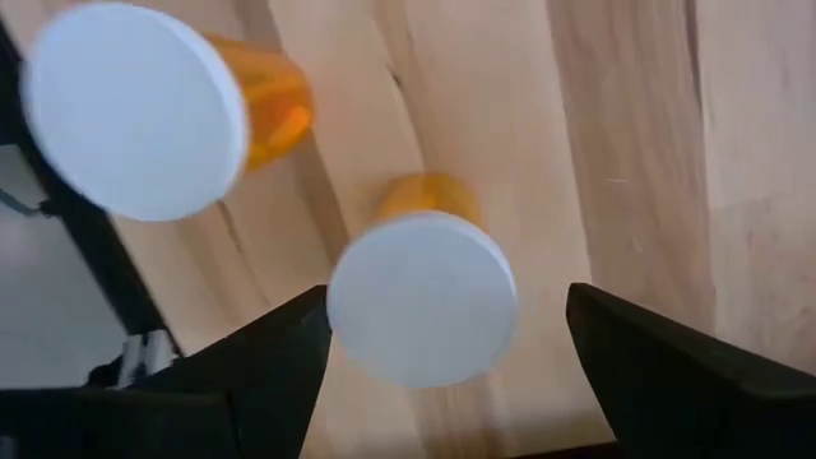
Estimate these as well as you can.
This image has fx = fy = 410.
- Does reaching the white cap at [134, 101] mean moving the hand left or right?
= left
